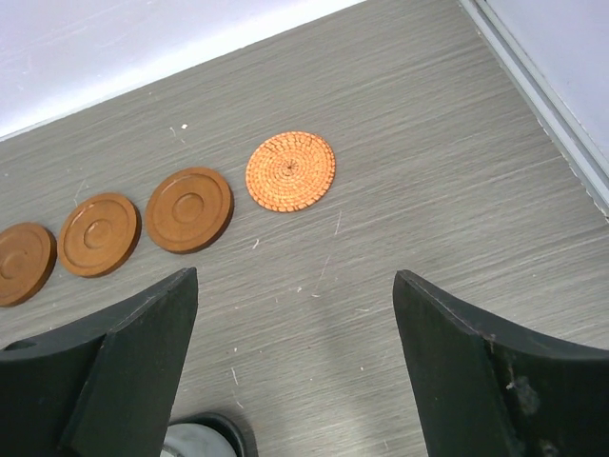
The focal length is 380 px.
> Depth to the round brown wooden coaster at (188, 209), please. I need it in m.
About 0.439 metres from the camera.
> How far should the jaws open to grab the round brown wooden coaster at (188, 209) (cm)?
I'd estimate 10.6 centimetres.
